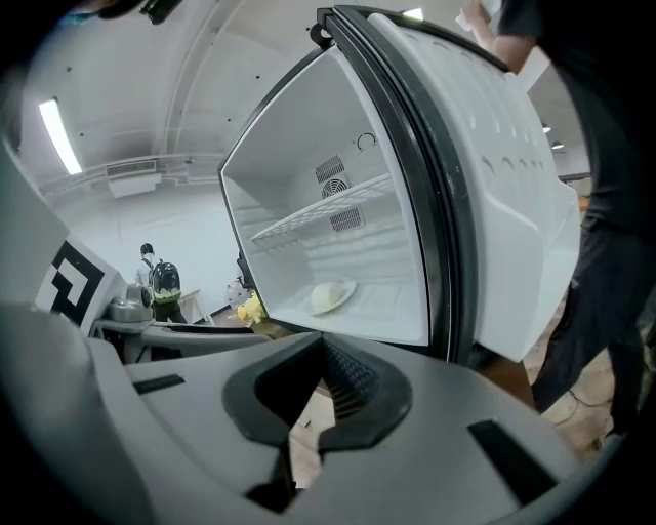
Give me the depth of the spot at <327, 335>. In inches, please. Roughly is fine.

About 4 inches

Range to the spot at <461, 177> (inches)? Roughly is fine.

About 3 inches

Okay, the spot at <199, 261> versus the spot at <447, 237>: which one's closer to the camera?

The spot at <447, 237>

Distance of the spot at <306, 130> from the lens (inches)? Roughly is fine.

About 11 inches

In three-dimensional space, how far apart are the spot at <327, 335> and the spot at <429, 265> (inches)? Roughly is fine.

About 4 inches

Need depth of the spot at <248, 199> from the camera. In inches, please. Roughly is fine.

About 15 inches

